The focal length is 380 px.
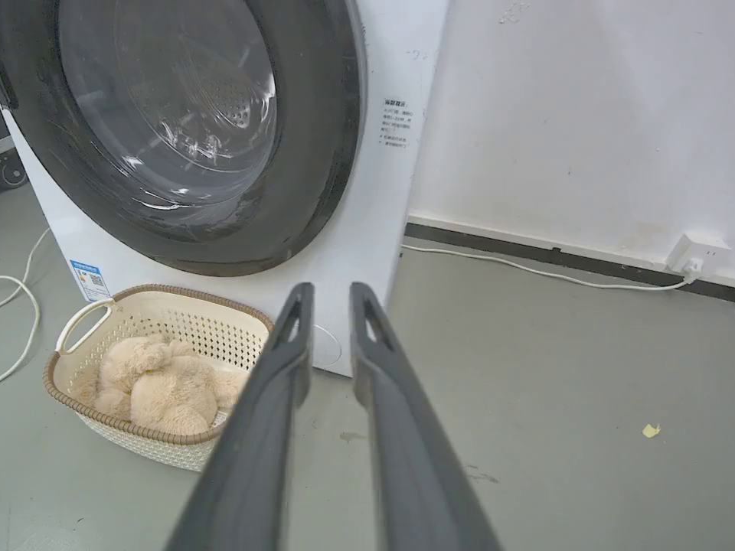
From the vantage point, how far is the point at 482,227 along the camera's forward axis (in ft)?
3.403

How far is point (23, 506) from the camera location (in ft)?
1.496

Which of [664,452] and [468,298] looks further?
[468,298]

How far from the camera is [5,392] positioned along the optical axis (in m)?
0.574

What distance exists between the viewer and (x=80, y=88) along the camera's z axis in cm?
45.0

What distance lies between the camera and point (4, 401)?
56.2 cm

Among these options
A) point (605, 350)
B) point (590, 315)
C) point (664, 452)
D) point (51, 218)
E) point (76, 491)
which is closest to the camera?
point (76, 491)

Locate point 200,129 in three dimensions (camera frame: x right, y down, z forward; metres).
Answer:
(-0.224, -0.198, 0.482)

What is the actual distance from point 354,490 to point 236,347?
11.66 inches

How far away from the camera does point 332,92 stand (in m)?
0.345

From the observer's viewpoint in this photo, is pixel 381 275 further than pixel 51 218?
No

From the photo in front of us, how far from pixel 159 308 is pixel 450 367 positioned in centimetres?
55.4

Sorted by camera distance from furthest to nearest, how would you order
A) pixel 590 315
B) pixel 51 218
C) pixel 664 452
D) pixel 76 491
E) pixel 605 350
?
pixel 590 315 > pixel 605 350 > pixel 664 452 > pixel 51 218 > pixel 76 491

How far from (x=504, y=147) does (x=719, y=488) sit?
2.408 feet

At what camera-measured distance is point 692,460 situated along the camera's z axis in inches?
26.20

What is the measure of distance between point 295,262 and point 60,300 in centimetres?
61.9

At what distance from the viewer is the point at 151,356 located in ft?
1.655

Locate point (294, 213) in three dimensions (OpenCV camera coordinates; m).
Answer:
(-0.084, -0.072, 0.428)

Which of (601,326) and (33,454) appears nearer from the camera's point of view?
(33,454)

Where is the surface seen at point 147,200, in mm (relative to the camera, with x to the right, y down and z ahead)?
(-310, -106, 496)

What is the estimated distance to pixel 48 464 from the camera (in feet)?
1.650

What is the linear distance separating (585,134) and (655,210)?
0.261 meters

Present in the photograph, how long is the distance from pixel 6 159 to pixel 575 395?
1.679 metres
